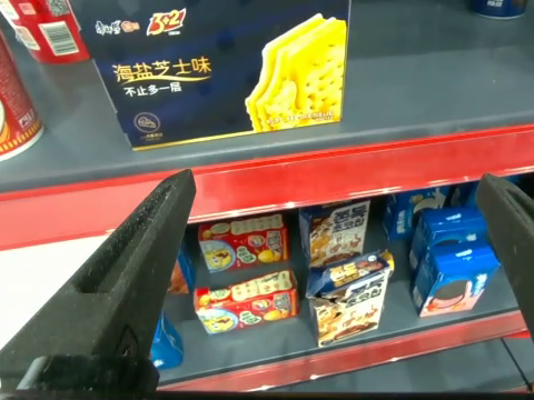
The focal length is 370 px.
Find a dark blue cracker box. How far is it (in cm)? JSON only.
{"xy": [209, 76], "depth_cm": 23.3}
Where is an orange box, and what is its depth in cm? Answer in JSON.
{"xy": [256, 301], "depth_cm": 54.6}
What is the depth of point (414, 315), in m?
0.611
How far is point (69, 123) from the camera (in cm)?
28.2
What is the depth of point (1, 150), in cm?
24.7
